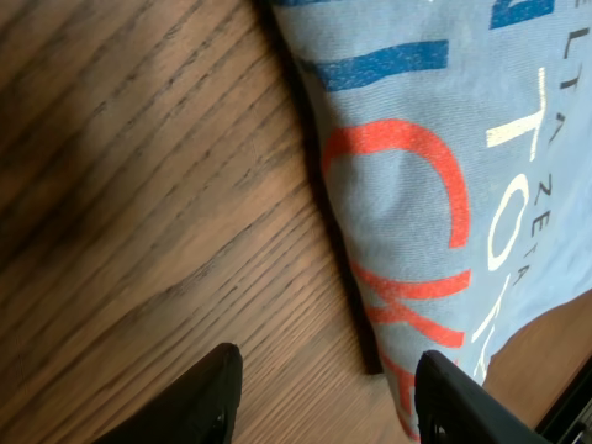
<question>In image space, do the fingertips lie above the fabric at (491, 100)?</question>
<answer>No.</answer>
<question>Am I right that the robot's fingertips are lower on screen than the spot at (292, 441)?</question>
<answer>No.</answer>
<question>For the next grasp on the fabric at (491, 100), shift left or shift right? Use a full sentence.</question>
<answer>To reach the fabric at (491, 100), the hand has to go right.</answer>
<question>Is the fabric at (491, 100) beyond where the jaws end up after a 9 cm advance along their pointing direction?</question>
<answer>no</answer>
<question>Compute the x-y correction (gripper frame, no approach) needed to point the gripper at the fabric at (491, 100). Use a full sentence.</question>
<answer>In gripper coordinates, pointing the fingers straight at the fabric at (491, 100) calls for a shift of 4.8 cm right and 5.3 cm up.</answer>
